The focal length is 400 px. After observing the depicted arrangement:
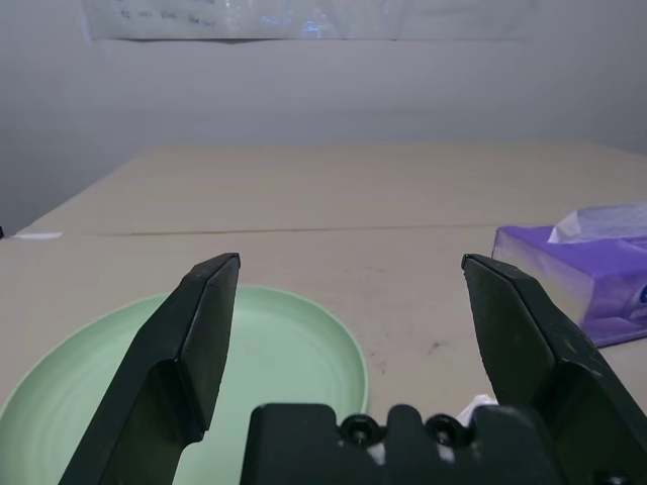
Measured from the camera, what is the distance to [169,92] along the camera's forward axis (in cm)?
122.9

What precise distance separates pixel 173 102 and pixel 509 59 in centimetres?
104.6

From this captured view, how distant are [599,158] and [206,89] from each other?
1078 millimetres

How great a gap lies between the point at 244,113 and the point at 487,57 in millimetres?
768

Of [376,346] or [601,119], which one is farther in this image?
[601,119]

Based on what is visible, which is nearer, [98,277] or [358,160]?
[98,277]

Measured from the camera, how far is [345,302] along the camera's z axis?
1.105 feet

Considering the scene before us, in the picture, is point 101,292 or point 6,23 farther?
point 6,23

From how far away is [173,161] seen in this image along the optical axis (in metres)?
0.833

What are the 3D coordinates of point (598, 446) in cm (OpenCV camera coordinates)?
(4.9, 3.6, 7.0)

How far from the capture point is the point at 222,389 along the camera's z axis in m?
0.236

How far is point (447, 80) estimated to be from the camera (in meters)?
1.223

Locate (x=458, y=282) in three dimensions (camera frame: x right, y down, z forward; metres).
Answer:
(0.125, 0.038, 0.369)

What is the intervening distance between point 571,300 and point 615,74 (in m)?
1.375

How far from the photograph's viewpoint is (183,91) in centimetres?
122.7

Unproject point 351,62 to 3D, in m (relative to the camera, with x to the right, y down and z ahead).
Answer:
(0.081, -0.541, 1.195)

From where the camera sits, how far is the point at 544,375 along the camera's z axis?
0.079m

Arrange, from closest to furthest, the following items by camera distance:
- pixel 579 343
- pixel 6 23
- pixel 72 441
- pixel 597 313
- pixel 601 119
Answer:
pixel 579 343, pixel 72 441, pixel 597 313, pixel 6 23, pixel 601 119

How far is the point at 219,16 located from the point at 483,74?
81.2 centimetres

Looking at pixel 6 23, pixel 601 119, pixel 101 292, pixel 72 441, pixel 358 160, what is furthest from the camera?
pixel 601 119

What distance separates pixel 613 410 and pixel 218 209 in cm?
52.8

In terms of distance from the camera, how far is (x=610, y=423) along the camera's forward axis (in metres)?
0.068

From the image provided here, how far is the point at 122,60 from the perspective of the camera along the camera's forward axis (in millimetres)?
1192
